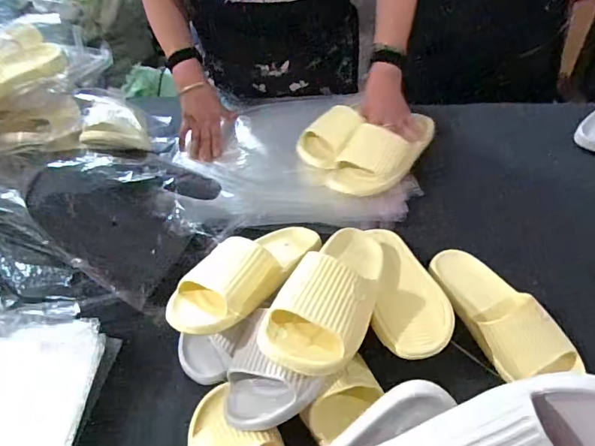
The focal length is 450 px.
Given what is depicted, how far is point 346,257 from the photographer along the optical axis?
624 millimetres

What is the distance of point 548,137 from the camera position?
3.006ft

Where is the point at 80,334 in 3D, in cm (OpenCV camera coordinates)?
(-28.6, 14.7, 59.3)

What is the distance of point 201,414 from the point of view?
1.779 ft

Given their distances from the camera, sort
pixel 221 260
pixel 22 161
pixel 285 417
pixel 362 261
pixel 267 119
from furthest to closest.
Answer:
pixel 267 119 > pixel 22 161 > pixel 362 261 > pixel 221 260 > pixel 285 417

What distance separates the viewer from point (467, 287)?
0.652 metres

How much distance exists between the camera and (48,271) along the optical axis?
66.5 cm

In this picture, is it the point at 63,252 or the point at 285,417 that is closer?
the point at 285,417

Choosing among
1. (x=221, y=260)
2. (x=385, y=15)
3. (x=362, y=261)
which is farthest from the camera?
(x=385, y=15)

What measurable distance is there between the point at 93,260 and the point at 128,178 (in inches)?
5.08

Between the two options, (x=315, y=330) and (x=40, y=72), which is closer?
(x=315, y=330)

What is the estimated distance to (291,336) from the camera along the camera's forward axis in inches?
19.39

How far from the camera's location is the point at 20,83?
704 mm

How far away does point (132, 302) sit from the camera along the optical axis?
636 mm

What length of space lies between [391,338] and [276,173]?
411 mm

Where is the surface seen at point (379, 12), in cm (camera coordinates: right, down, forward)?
(15.2, -38.9, 83.3)

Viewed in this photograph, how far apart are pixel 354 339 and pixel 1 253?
0.555 metres

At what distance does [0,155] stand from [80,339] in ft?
1.020

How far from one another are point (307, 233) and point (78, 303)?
1.109 feet

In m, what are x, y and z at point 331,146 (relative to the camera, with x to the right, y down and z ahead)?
(0.061, -0.137, 0.807)

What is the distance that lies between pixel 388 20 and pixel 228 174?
40.9 cm

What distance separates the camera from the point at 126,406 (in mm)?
575

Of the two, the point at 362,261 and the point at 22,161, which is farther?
the point at 22,161
